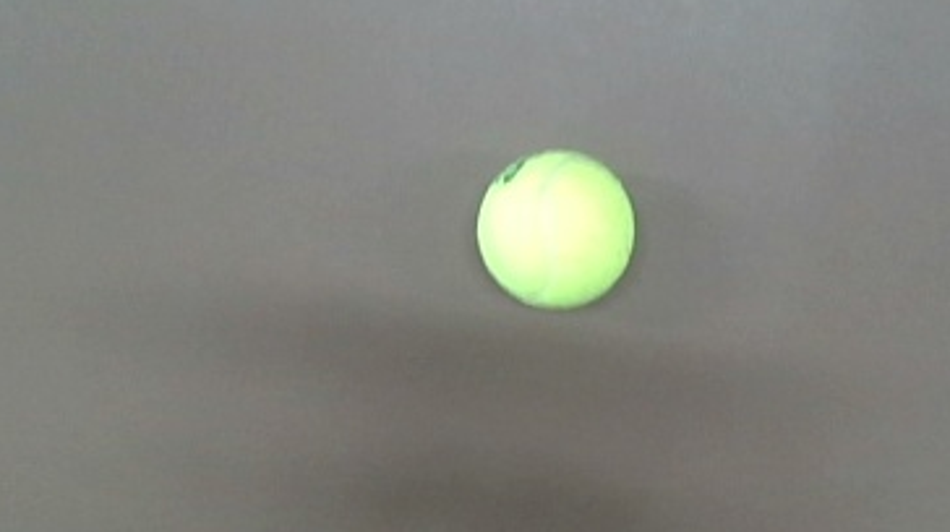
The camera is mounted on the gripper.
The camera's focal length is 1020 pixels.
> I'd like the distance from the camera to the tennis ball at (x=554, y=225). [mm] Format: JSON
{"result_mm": 401}
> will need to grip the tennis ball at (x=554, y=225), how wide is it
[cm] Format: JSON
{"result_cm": 6.3}
